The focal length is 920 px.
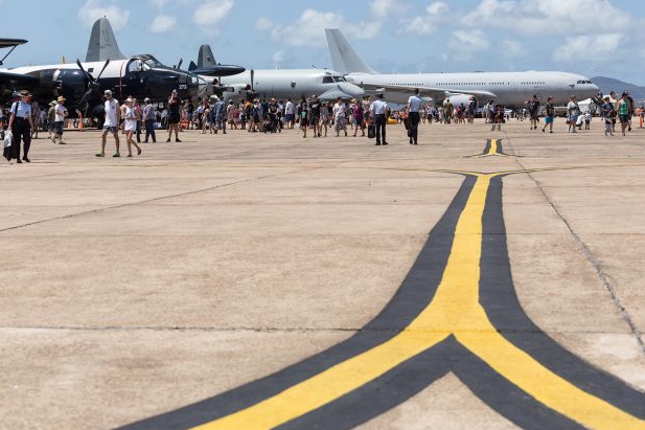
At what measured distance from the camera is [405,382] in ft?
13.1

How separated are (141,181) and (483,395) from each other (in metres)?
12.5

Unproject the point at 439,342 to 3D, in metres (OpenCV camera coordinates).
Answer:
(0.60, 0.65, 4.68)

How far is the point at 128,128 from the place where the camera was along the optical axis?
80.6 feet

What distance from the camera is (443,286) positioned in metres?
6.10

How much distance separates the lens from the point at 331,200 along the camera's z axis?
1176cm

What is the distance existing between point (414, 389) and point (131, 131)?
2147 cm

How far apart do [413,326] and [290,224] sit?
4424 millimetres

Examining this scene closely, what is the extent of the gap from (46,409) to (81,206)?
26.1 ft

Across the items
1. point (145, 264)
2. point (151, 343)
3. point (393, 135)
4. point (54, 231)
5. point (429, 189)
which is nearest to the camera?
point (151, 343)

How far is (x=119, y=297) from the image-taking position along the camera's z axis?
581 centimetres

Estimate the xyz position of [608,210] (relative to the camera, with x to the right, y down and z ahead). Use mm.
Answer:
(3165, -46, 10120)

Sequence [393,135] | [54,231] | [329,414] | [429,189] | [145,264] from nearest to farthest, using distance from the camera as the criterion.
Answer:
[329,414]
[145,264]
[54,231]
[429,189]
[393,135]

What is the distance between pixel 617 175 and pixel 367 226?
308 inches

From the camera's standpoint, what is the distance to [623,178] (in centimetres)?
1476

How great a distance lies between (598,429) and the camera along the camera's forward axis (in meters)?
3.36

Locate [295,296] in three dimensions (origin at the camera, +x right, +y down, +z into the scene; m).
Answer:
(-0.17, 0.52, 5.79)

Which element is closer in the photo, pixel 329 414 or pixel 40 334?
pixel 329 414

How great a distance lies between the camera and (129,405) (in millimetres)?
3700

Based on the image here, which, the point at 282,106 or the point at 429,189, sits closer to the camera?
the point at 429,189

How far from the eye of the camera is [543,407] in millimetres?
3623

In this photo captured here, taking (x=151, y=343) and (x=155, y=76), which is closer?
(x=151, y=343)

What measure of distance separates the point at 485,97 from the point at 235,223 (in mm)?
70729
